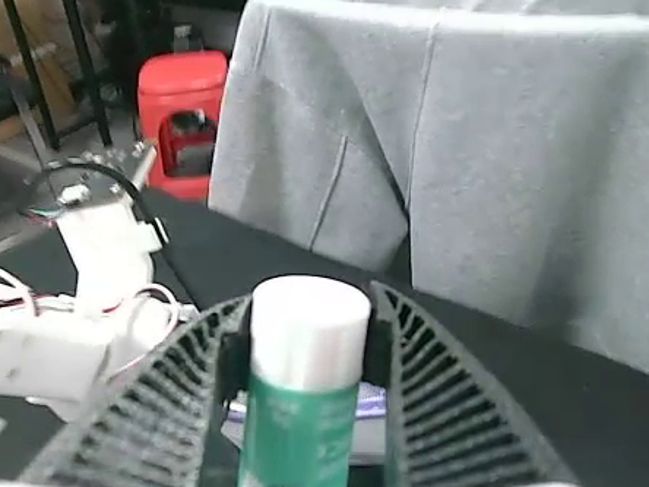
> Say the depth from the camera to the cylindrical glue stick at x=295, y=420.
12.3cm
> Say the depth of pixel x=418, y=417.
9.8cm
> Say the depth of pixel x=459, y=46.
61.2cm
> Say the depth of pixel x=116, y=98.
265.3cm
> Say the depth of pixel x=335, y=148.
73.6cm
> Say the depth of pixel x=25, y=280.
72.1cm
